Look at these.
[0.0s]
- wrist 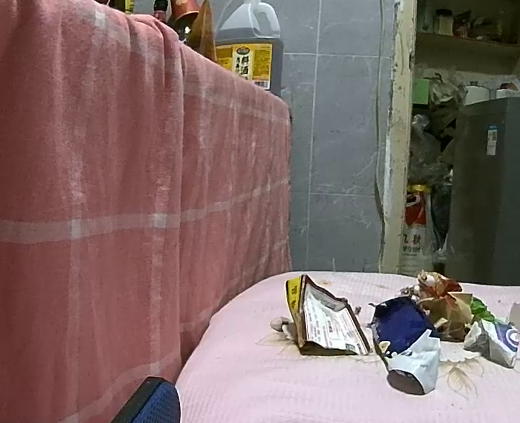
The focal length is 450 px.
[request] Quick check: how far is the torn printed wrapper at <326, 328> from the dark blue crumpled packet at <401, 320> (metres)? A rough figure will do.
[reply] 0.06 m
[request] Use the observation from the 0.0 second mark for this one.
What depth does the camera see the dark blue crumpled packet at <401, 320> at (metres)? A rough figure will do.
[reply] 0.33 m
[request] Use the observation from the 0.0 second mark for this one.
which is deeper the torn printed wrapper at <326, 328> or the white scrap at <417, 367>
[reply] the torn printed wrapper
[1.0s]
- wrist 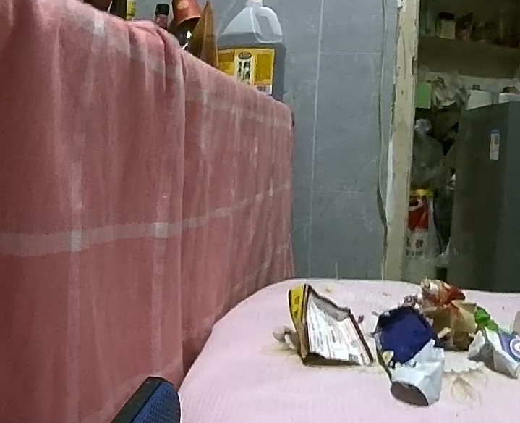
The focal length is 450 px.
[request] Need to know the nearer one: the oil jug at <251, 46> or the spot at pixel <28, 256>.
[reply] the spot at pixel <28, 256>
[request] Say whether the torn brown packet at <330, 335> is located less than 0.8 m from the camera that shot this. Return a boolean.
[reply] true
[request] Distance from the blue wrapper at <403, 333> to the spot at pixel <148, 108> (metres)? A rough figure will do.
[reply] 0.25 m
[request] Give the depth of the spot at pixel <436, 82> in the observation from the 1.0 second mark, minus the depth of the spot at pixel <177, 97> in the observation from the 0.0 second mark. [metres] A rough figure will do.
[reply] 1.70 m
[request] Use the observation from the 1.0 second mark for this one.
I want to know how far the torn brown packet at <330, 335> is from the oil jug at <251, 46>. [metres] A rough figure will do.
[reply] 0.67 m
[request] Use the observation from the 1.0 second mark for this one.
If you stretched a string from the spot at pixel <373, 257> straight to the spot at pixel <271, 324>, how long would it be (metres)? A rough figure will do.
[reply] 0.58 m
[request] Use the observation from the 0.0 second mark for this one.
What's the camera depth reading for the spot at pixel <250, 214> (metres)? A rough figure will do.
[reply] 0.60 m
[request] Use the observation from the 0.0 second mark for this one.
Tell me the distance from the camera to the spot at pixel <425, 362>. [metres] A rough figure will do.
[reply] 0.26 m
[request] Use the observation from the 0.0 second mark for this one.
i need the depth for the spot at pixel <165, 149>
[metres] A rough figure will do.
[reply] 0.31 m
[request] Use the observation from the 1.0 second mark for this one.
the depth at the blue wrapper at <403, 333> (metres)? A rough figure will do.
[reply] 0.32 m
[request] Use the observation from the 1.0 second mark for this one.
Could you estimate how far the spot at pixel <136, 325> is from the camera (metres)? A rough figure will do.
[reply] 0.28 m
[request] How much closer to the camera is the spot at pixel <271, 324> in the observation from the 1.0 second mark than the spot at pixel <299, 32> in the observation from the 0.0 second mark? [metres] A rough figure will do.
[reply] 0.50 m
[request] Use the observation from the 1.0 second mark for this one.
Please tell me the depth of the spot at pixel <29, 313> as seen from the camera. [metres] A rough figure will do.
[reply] 0.18 m
